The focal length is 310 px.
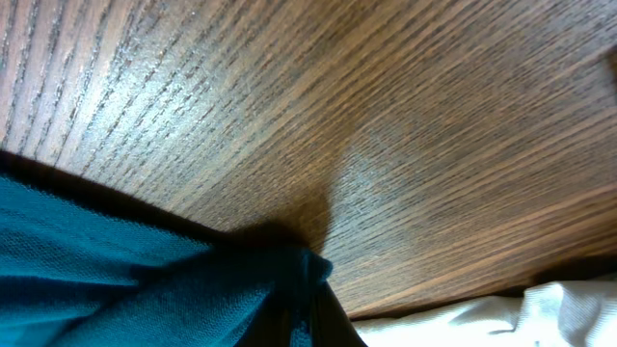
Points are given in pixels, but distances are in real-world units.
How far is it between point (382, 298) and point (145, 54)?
12.0 cm

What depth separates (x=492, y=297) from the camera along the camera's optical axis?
0.12 metres

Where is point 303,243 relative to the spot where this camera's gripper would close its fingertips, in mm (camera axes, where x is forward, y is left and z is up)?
(12, 1, 11)

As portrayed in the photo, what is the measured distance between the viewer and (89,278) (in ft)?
0.37

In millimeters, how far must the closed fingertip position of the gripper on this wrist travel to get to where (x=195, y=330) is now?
41

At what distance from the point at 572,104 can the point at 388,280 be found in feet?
0.27

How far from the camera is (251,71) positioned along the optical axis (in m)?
0.07

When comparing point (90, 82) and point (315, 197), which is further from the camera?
point (315, 197)

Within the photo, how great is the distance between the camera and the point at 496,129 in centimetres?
7.2

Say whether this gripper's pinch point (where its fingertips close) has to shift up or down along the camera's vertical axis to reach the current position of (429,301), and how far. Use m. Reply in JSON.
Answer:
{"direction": "down", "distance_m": 0.018}

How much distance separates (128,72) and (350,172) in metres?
0.06

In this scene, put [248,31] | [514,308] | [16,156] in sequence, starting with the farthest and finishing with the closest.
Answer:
[514,308] → [16,156] → [248,31]

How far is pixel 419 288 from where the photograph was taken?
0.401ft

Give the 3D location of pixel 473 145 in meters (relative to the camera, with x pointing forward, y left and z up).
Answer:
(0.075, -0.041, 0.007)

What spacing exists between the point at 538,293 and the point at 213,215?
0.12 meters

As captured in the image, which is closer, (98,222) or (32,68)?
(32,68)

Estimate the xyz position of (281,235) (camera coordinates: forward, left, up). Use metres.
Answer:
(0.104, 0.008, -0.021)

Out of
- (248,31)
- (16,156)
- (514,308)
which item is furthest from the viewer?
(514,308)

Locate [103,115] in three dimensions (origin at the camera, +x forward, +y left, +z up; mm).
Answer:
(76, 49, 14)

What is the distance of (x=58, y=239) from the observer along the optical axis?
4.07 inches

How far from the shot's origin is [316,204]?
9.3 cm

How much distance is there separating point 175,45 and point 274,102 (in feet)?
0.07

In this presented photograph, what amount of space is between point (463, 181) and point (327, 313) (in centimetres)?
4.9

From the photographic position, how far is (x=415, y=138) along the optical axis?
0.07 meters

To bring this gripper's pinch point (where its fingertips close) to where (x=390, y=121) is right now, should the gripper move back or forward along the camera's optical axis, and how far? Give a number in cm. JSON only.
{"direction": "back", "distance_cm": 2.3}

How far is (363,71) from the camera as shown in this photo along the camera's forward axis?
6.4 cm

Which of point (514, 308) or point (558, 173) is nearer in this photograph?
point (558, 173)
